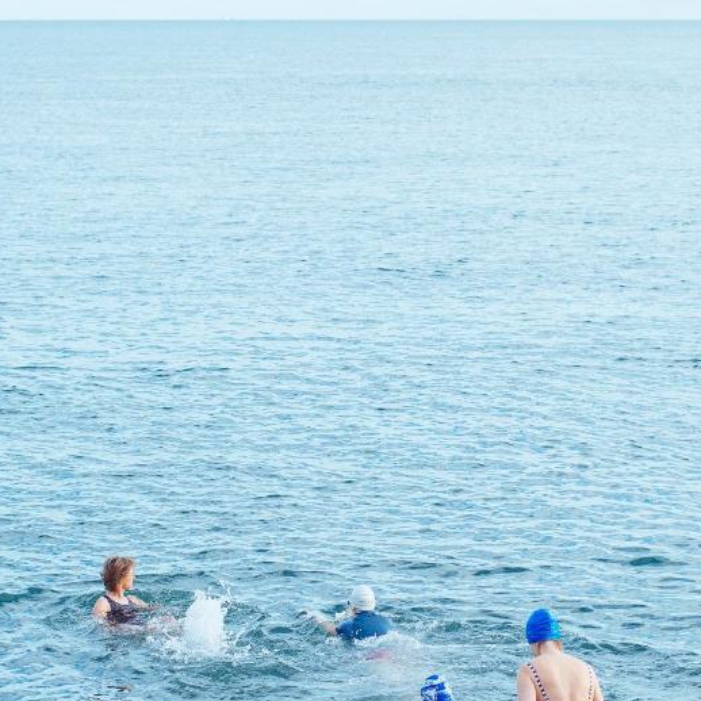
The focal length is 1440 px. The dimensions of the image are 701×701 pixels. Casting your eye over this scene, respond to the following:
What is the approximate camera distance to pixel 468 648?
19244 millimetres

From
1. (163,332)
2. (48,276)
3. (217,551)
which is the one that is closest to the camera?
(217,551)

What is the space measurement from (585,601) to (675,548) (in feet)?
9.37

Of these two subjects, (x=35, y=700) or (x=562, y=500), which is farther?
(x=562, y=500)

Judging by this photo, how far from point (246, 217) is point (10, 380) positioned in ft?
104

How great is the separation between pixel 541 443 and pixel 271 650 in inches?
449

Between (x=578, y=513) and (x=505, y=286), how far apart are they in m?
23.1

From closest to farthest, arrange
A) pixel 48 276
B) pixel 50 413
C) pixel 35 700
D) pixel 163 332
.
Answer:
pixel 35 700
pixel 50 413
pixel 163 332
pixel 48 276

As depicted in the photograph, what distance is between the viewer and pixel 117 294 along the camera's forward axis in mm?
45417

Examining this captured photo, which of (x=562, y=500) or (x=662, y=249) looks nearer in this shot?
(x=562, y=500)

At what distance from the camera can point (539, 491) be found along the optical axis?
2610 centimetres

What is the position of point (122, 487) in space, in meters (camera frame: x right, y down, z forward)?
(-4.19, 2.52, 26.25)

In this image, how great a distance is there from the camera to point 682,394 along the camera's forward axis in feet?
108

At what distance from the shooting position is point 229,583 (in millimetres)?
21600

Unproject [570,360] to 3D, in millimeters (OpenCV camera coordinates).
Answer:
(5535, 259, 36497)

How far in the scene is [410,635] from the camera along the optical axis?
771 inches

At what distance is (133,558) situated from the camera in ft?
71.6

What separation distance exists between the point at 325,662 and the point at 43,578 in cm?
527

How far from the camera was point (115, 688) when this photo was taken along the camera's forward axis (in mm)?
17998

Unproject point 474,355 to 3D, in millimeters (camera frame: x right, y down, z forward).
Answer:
(3199, 125, 37375)

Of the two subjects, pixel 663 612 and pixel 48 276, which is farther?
pixel 48 276

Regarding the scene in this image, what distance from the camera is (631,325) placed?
40.9 m

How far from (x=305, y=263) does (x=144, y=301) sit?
8.95m
